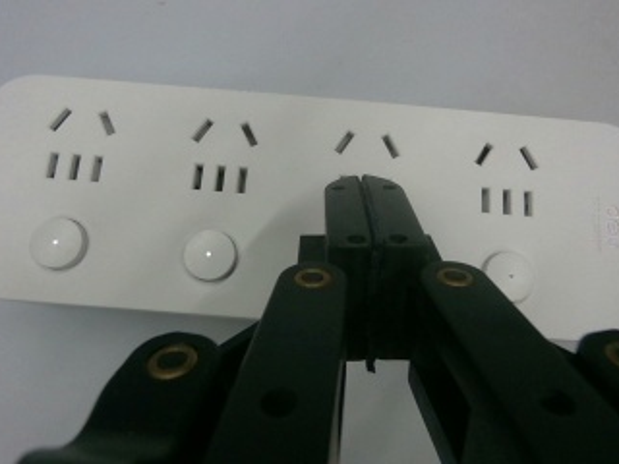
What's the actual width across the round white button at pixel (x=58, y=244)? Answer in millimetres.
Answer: 14 mm
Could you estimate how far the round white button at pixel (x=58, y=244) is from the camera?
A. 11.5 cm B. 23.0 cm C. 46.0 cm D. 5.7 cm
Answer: A. 11.5 cm
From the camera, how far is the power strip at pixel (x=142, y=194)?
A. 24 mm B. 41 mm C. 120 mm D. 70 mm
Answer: C. 120 mm
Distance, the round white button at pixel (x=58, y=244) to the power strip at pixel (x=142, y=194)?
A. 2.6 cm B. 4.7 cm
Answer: A. 2.6 cm
